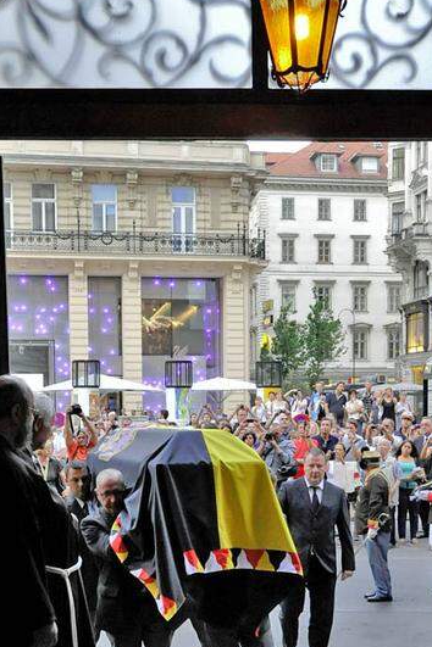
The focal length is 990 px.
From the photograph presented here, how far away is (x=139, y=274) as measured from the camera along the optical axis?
1315 inches

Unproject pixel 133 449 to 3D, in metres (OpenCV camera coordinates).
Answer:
(-0.59, 0.91, 7.18)

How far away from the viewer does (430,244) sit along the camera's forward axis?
49.7m

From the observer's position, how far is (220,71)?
5.20 metres

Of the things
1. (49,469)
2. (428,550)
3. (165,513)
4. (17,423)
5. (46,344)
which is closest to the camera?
(17,423)

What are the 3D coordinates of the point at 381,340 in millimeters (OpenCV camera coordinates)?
(12257, 1269, 72932)

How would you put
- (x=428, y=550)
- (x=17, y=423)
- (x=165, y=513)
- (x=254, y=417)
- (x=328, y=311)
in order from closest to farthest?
(x=17, y=423)
(x=165, y=513)
(x=428, y=550)
(x=254, y=417)
(x=328, y=311)

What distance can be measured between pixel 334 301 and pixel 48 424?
68.0 metres

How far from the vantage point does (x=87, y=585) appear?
279 inches

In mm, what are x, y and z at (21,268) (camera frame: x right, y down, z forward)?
(-6234, -1763, 32117)

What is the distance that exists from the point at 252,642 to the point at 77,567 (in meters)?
3.05

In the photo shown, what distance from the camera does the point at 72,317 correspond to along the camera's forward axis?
32.3 meters

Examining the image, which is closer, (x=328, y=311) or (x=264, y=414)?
(x=264, y=414)

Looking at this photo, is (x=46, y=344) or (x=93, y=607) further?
(x=46, y=344)

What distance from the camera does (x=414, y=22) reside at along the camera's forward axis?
5.29 metres

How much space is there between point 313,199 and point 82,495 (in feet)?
205

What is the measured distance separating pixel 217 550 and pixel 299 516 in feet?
8.37

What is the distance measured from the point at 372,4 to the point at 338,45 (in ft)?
1.00

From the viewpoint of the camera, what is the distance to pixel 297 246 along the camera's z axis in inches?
2771

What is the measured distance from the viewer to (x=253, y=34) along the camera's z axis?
5.20 metres

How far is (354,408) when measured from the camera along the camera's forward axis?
2727 cm

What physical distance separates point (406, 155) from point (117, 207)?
26.7 metres

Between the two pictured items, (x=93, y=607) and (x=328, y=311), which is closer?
(x=93, y=607)
